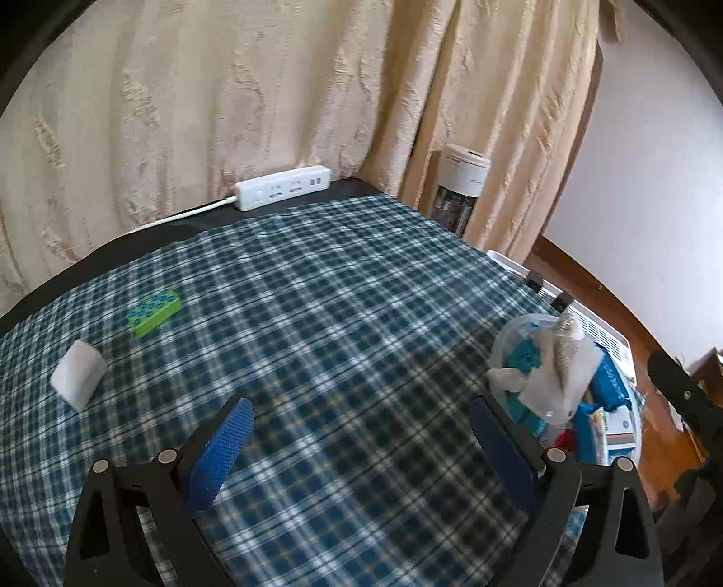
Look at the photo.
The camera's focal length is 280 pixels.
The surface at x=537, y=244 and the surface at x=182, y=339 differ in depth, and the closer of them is the surface at x=182, y=339.
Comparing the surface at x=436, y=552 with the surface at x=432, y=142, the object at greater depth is the surface at x=432, y=142.
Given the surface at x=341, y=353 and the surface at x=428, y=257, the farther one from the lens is the surface at x=428, y=257.
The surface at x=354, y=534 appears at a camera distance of 14 cm.
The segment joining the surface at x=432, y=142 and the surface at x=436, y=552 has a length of 66 cm.
